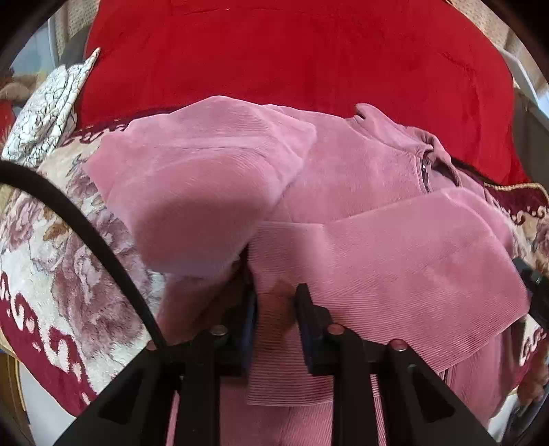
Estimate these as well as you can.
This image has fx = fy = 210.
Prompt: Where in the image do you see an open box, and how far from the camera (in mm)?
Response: I don't see the open box anywhere in the frame.

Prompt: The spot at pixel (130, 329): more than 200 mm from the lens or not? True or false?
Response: false

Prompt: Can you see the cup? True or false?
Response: false

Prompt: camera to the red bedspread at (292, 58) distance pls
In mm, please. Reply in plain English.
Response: The camera is separated from the red bedspread at (292, 58) by 292 mm.

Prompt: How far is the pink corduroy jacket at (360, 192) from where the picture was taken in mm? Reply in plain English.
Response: The pink corduroy jacket at (360, 192) has a depth from the camera of 166 mm.

